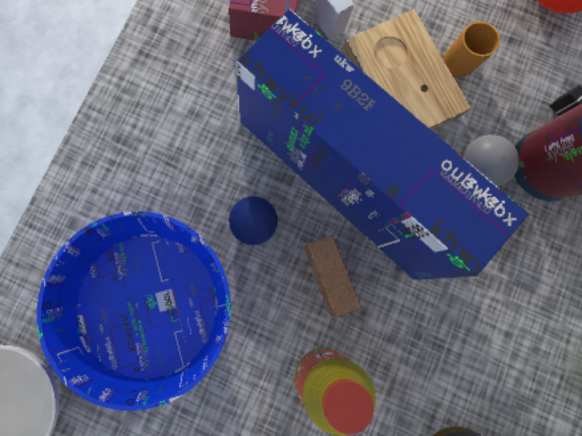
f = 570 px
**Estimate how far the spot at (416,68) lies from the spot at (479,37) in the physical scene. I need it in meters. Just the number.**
0.060

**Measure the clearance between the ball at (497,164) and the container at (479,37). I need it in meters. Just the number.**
0.060

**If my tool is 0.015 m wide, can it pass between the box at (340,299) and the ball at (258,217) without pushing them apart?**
Yes.

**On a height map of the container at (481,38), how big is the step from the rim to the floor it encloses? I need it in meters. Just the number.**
0.047

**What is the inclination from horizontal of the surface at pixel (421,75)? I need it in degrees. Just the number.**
0

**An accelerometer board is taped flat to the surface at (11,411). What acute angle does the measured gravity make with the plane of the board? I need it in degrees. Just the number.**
90

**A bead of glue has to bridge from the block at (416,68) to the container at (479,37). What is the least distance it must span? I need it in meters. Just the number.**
0.008

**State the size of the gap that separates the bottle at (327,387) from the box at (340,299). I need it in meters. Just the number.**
0.025

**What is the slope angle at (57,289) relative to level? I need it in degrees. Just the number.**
80

